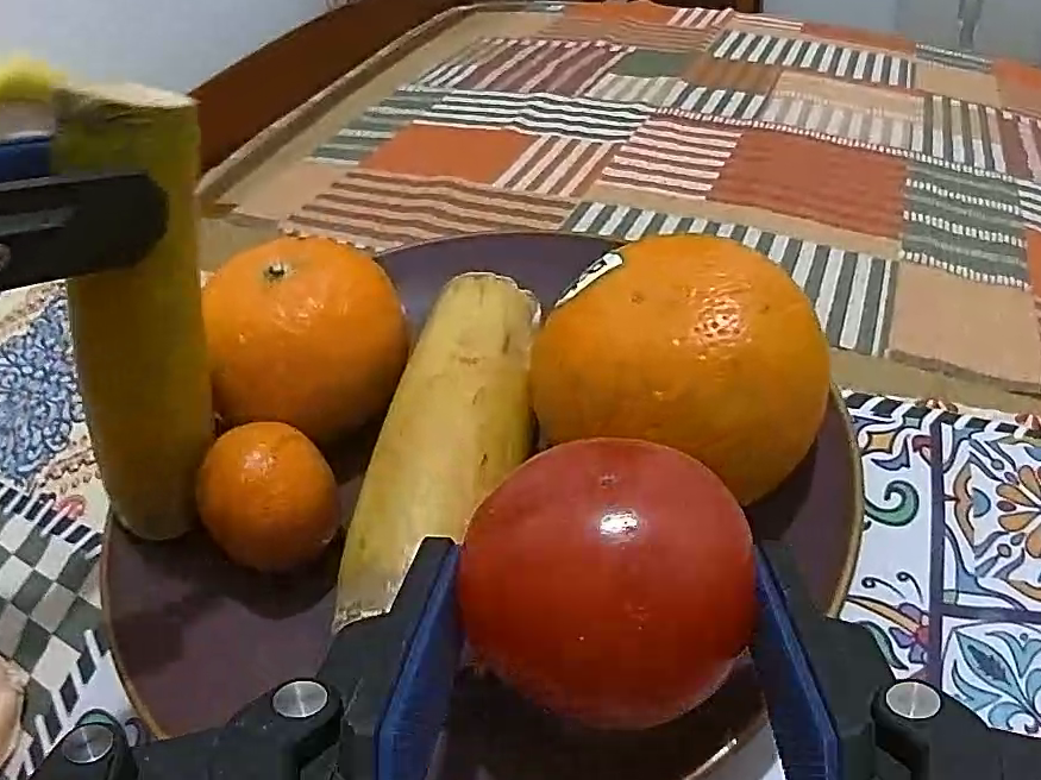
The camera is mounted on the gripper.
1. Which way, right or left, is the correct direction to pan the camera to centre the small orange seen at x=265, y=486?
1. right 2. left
2
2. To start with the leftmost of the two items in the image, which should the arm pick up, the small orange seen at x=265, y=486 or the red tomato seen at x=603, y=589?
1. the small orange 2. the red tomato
1
